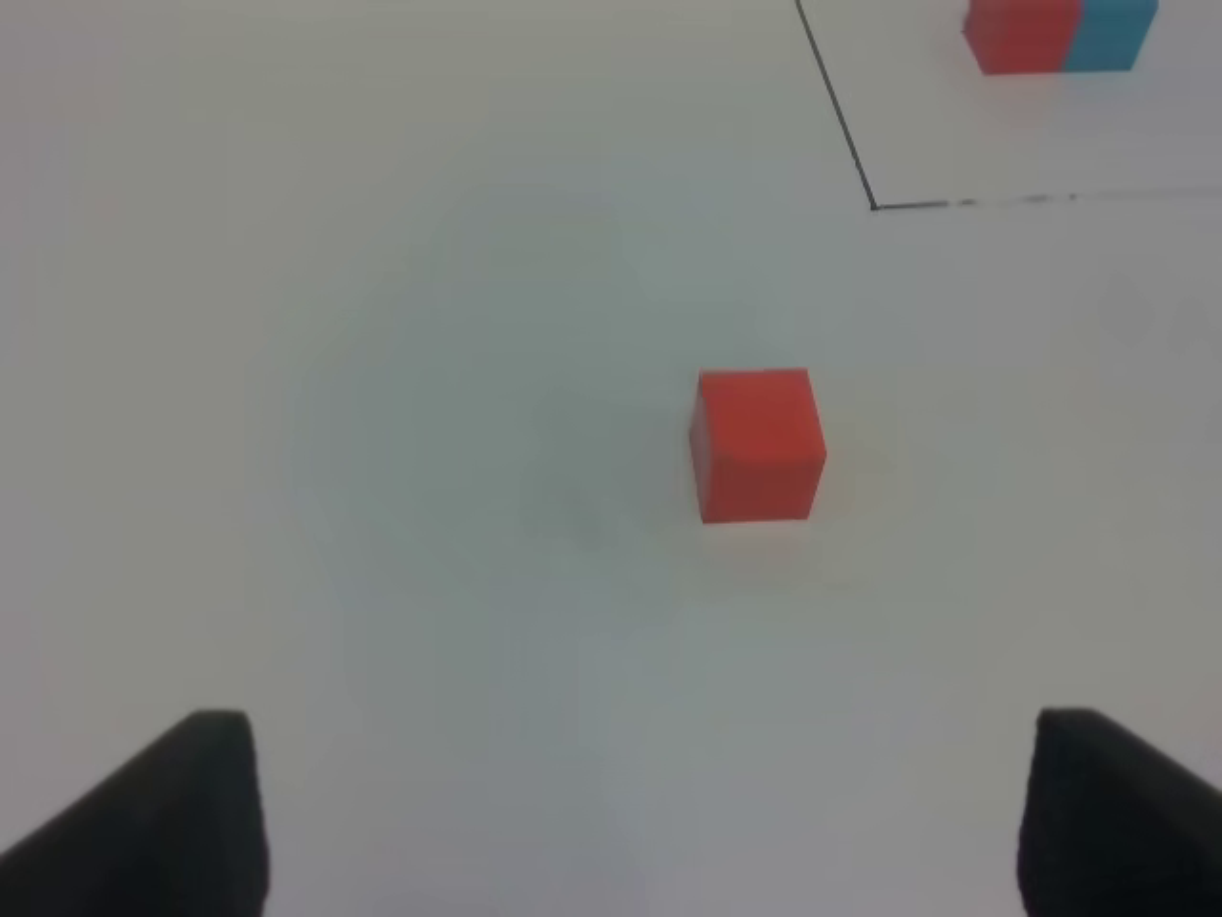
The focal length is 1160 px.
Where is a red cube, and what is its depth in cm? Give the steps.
Position in the image: (757, 434)
Endpoints: (756, 372), (760, 521)
Apparent size = √((760 − 756)² + (521 − 372)²) = 149 px
Actual size ≈ 5.5 cm
Distance from the camera = focal length × actual size / apparent size = 1160 × 5.5 / 149 = 42.8 cm
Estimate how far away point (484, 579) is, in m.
0.412
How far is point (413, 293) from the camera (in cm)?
49.7
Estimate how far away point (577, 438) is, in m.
0.451
